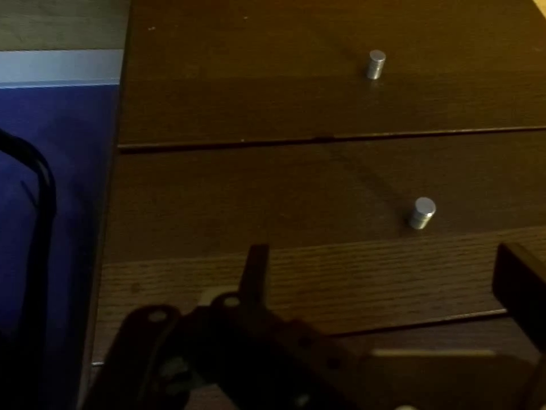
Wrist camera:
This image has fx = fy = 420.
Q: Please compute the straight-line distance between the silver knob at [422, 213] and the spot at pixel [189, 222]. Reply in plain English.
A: 5.0 inches or so.
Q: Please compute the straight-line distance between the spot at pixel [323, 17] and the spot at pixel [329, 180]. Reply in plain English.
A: 6.1 inches or so.
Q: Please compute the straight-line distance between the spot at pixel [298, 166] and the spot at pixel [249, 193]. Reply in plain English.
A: 1.4 inches or so.
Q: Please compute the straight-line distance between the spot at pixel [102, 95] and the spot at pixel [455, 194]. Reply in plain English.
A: 28.5 inches or so.
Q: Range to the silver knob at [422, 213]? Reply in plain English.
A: About 8.6 inches from the camera.
